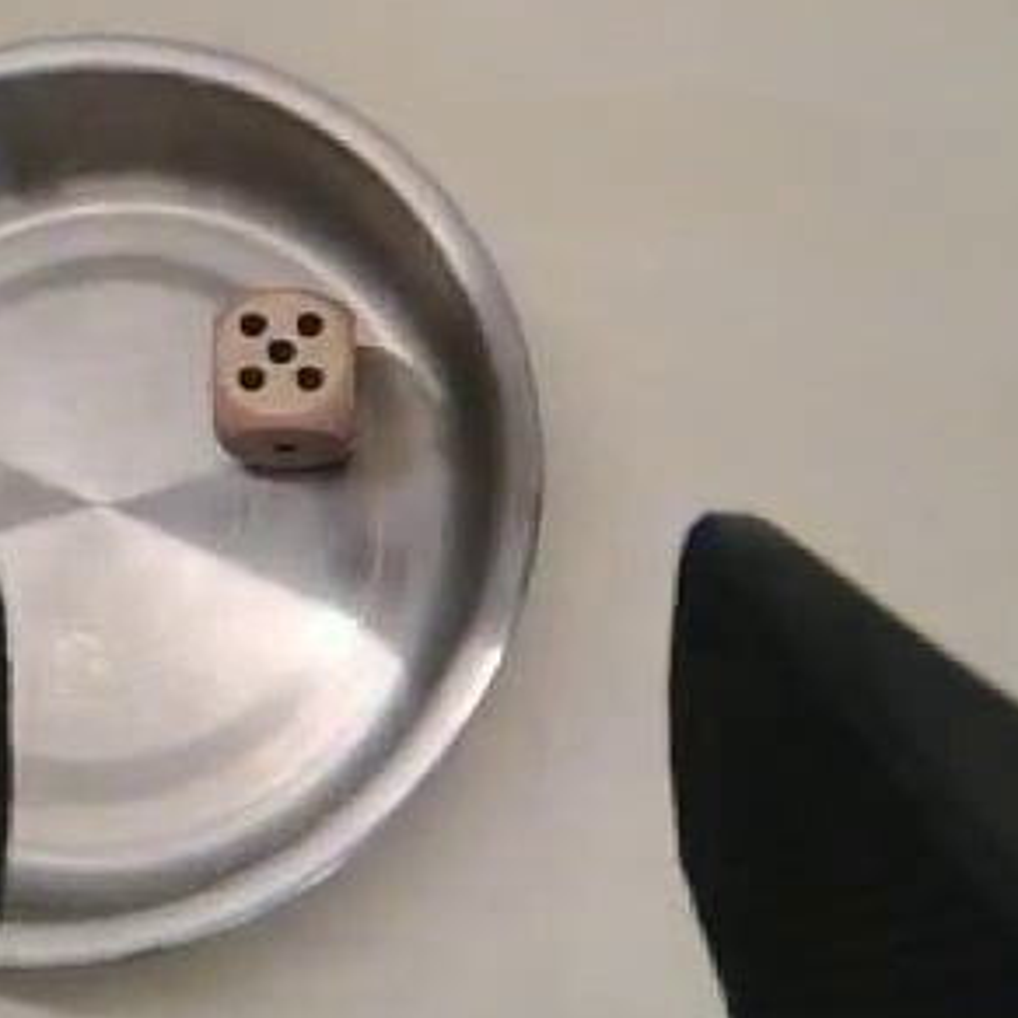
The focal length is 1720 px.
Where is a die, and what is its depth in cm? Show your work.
Position in the image: (285, 344)
Edge pixels: (283, 292), (283, 470)
Span in the image = 470 - 292 = 178 px
Real span ~ 3.7 cm
Distance from the camera = focal length * real span / span in the image = 1720 * 3.7 / 178 = 35.8 cm
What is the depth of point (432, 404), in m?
0.356
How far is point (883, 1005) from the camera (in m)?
0.083
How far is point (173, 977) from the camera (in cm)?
32.0
